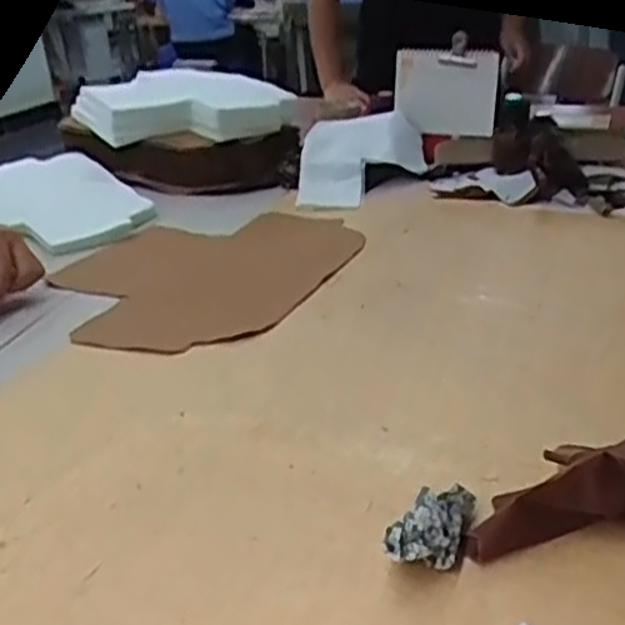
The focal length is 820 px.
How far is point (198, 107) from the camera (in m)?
1.360
